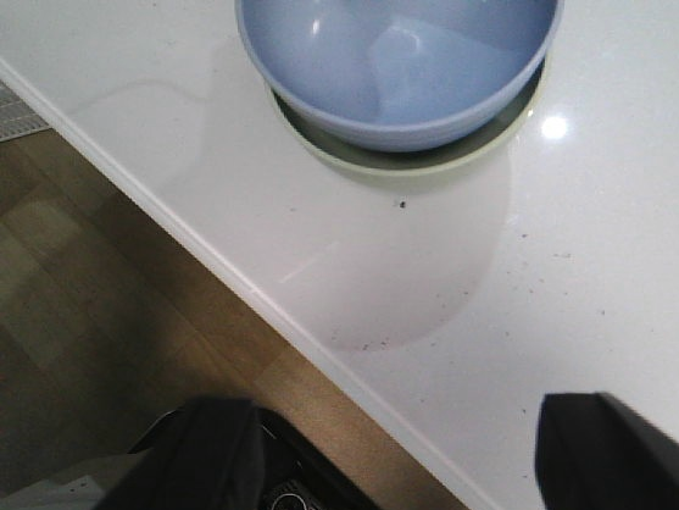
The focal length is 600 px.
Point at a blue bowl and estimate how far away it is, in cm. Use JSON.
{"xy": [396, 76], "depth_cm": 33.4}
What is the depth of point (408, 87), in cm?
33.2
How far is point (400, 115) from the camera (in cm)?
32.7
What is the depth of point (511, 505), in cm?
27.5
